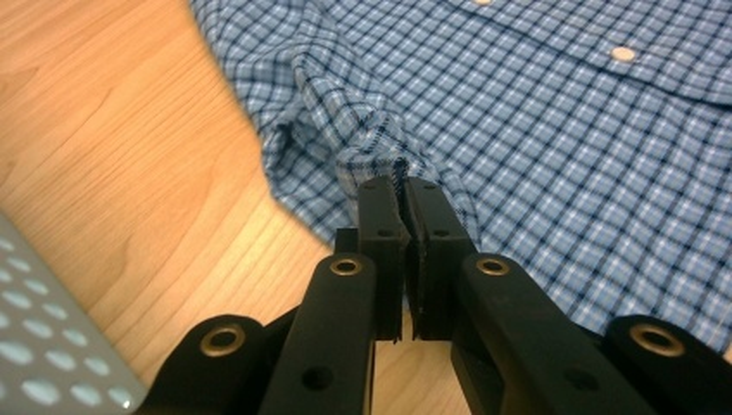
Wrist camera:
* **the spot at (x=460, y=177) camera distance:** 16.3 cm
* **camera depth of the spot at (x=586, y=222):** 15.1 cm
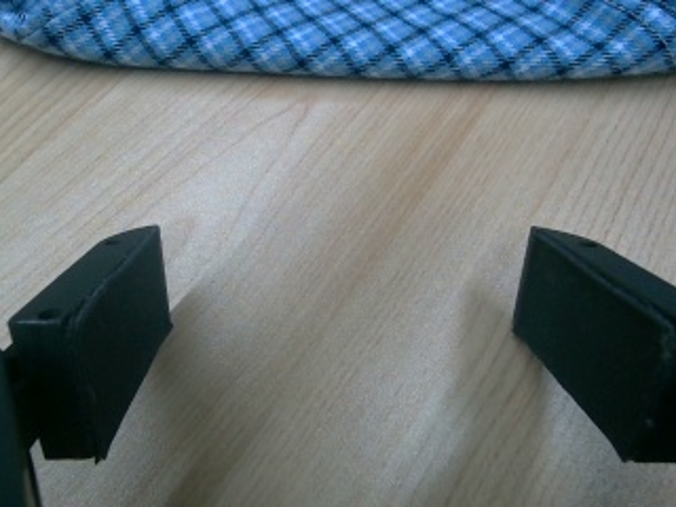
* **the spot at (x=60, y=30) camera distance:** 12.6 cm
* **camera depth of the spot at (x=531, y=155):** 12.9 cm
